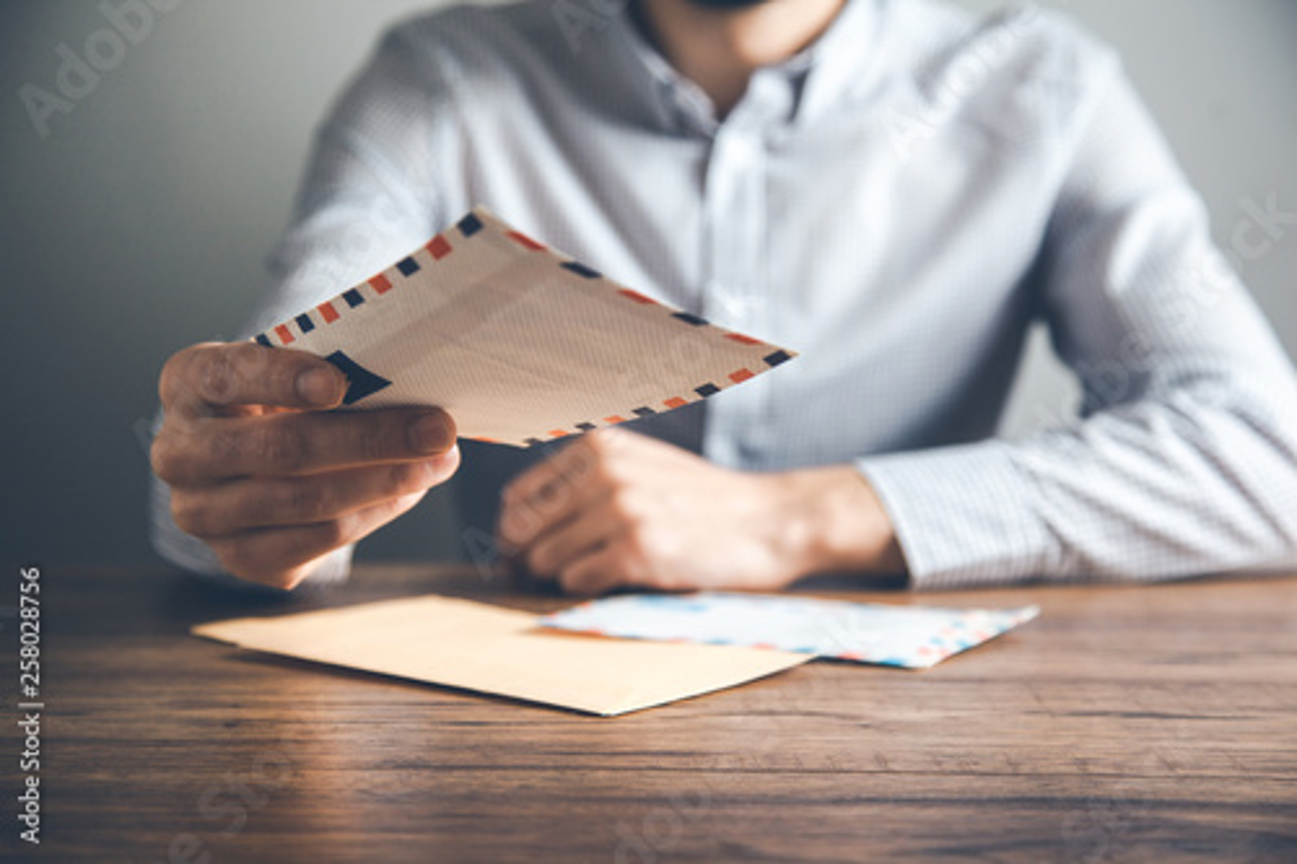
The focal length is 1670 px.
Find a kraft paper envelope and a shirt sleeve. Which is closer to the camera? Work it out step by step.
Kraft paper envelope: at (504, 655), depth: about 50.0 cm
Shirt sleeve: at (348, 227), depth: about 77.3 cm
Compare the depths: 50.0 < 77.3
Closer to the camera: kraft paper envelope
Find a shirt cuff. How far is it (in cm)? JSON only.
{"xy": [211, 561], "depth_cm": 62.8}
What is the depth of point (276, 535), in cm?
51.2
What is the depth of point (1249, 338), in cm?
72.0
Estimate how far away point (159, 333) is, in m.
0.959
